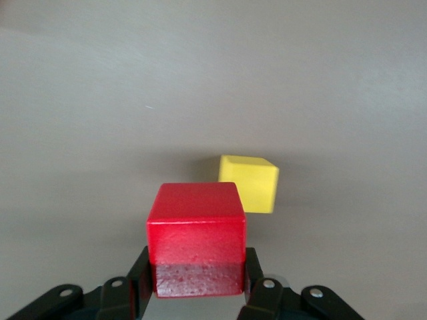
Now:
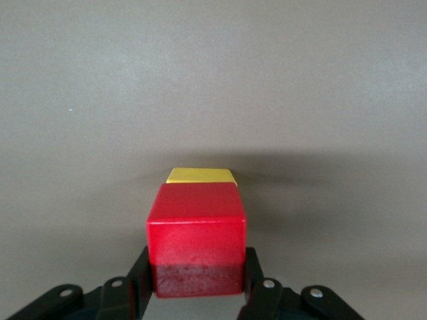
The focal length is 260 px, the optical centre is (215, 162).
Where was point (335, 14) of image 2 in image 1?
[349, 47]
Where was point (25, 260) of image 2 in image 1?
[102, 221]
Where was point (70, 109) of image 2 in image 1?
[150, 105]
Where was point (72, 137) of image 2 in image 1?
[149, 126]
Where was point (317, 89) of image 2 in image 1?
[332, 100]
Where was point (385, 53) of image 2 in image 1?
[382, 77]
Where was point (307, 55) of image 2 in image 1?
[327, 76]
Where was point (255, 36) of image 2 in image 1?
[292, 59]
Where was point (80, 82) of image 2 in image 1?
[160, 85]
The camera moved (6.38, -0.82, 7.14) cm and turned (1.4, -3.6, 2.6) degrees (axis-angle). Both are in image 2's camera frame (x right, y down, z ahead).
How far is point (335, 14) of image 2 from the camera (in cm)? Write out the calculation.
Match in image 1: (349, 47)
Lens distortion: small
Corrected for the turn = (349, 47) rotated by (-1.4, 3.6, -2.6) degrees = (363, 44)
Shift in y = 44 - 14 = 30 px
Pixels from centre = 44 - 162 = -118 px
Depth = (focal length × move down - pixels from centre × move ahead) / shift = (260 × (-0.82) - (-118) × 7.14) / 30 = (-213.2 - (-842.52)) / 30 = 629.32 / 30 = 21.0 cm
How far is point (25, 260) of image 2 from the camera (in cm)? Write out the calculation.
Match in image 1: (102, 221)
Lens distortion: small
Corrected for the turn = (102, 221) rotated by (-1.4, 3.6, -2.6) degrees = (123, 231)
Shift in x = 123 - 25 = 98 px
Pixels from centre = 123 - 215 = -92 px
Depth = (focal length × move right - pixels from centre × move ahead) / shift = (260 × 6.38 - (-92) × 7.14) / 98 = (1658.8 - (-656.88)) / 98 = 2315.68 / 98 = 23.6 cm
